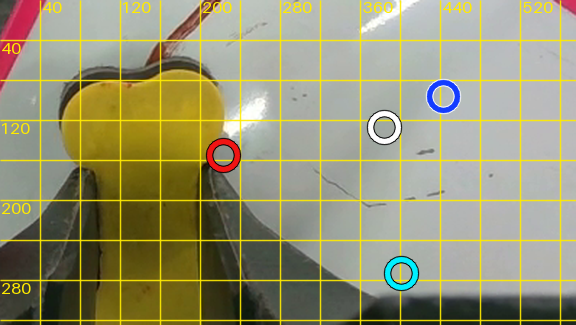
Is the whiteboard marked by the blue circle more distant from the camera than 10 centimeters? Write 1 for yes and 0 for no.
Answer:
1
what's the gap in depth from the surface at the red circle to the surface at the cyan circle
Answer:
About 3 centimeters further away.
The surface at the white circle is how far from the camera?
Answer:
17 centimeters, roughly.
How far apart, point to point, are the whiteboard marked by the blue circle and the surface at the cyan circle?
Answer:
Around 5 centimeters.
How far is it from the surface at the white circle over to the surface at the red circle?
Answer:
Around 4 centimeters, point to point.
